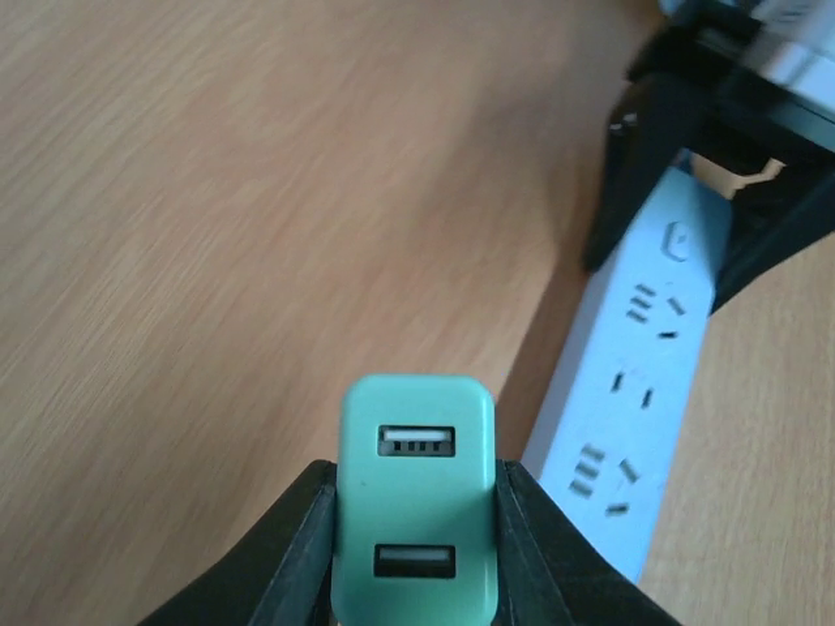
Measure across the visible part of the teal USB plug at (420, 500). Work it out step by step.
Actual span: about 2.4 cm
Opposite edges: (337, 500), (492, 500)
Span in pixels = 492 - 337 = 155 px
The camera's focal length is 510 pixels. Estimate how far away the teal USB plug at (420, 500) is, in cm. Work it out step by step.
Distance = focal length * actual span / span in pixels = 510 * 2.4 / 155 = 7.9 cm
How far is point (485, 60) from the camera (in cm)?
26.1
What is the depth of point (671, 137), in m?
0.192
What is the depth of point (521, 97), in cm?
25.8
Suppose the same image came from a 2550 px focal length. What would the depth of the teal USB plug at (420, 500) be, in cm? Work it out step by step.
Distance = focal length * actual span / span in pixels = 2550 * 2.4 / 155 = 39.5 cm
